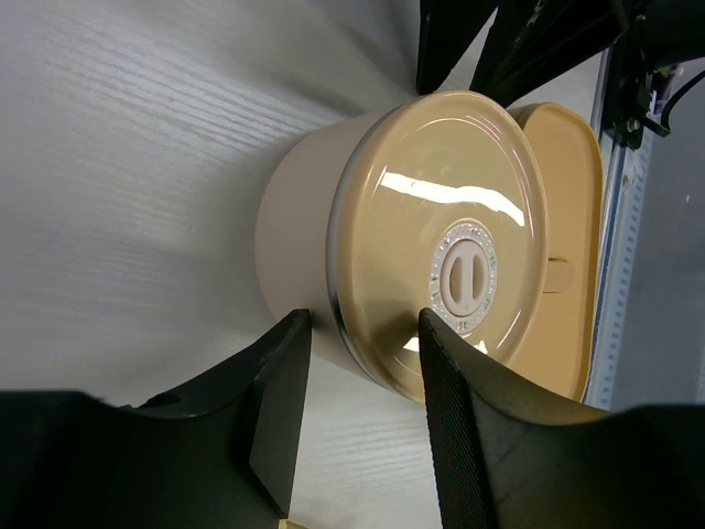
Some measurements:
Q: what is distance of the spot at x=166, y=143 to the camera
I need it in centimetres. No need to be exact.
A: 15 cm from the camera.
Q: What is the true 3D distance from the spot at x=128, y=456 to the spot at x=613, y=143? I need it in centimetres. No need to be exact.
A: approx 45 cm
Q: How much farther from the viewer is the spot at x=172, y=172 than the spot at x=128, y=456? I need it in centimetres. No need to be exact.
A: Approximately 11 cm.
